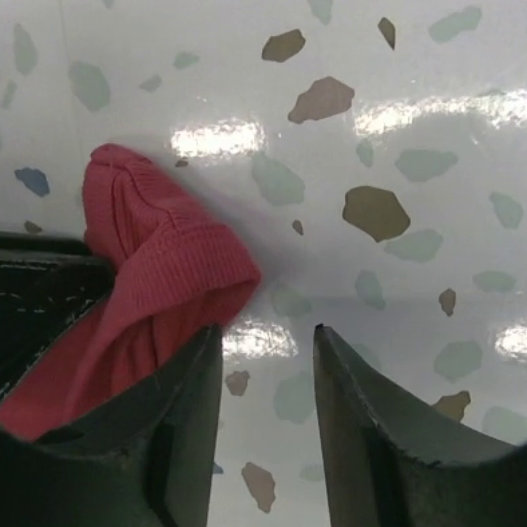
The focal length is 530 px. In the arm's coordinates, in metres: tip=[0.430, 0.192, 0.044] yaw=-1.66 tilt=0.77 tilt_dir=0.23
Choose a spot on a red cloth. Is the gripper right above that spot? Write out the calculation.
Red cloth: pixel (187, 274)
Spot straight below the gripper: (294, 314)
Offset right in the image ≈ -0.021 m
Offset up in the image ≈ 0.018 m
Image right, in the arm's axes = (cos(yaw), sin(yaw)) = (cos(-1.66), sin(-1.66)) = (-0.089, -0.996)
Image up, in the arm's axes = (-sin(yaw), cos(yaw)) = (0.996, -0.089)
Move = offset right * image right + offset up * image up = -0.021 * (-0.089, -0.996) + 0.018 * (0.996, -0.089) = (0.020, 0.019) m
Target = tip + move = (0.430, 0.192) + (0.020, 0.019) = (0.450, 0.211) m
Length of the move = sqrt(0.020^2 + 0.019^2) = 0.028 m
Lined up (within 0.02 m)? 0.028 >= 0.02, so no
